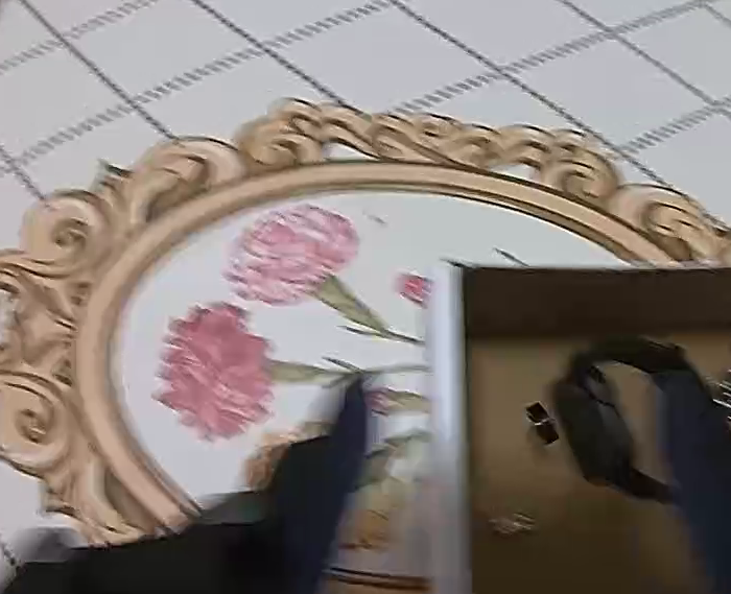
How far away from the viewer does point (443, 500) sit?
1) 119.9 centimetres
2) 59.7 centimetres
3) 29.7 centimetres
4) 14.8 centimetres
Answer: 4)
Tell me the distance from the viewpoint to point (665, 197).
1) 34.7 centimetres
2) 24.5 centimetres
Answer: 2)
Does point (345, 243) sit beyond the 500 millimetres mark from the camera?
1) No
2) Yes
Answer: 1)
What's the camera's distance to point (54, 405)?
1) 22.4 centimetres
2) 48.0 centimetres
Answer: 1)
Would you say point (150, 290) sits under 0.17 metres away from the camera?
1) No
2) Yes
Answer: 1)
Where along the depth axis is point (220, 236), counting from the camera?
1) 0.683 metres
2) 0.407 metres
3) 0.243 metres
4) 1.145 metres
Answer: 3)
